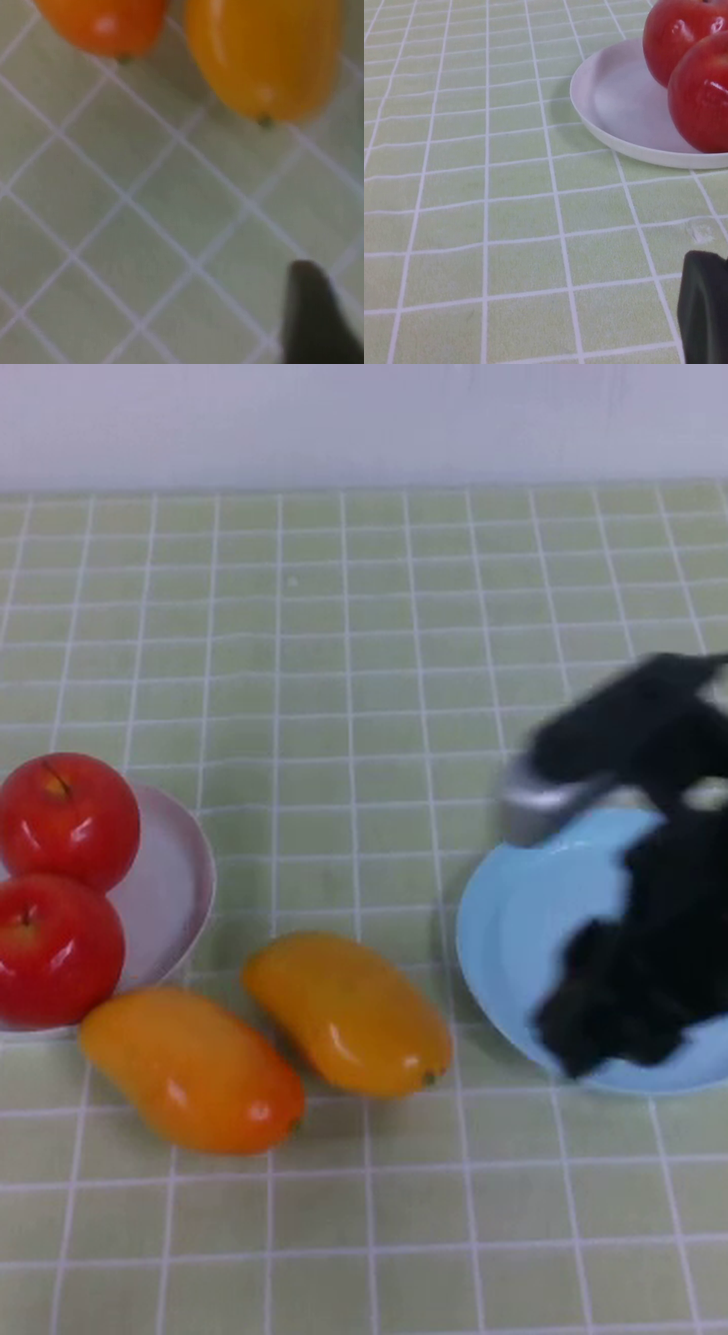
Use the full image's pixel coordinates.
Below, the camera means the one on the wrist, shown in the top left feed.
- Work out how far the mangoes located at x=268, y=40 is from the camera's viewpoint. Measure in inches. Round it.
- Roughly 9 inches.
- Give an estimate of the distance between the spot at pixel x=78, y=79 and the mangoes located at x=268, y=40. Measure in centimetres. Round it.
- Roughly 11 centimetres.
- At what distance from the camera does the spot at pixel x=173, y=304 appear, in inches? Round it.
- Roughly 11 inches.
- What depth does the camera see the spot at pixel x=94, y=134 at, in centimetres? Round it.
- Roughly 29 centimetres.
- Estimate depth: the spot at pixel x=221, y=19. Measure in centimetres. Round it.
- Roughly 23 centimetres.
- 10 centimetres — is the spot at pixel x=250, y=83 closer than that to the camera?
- No.
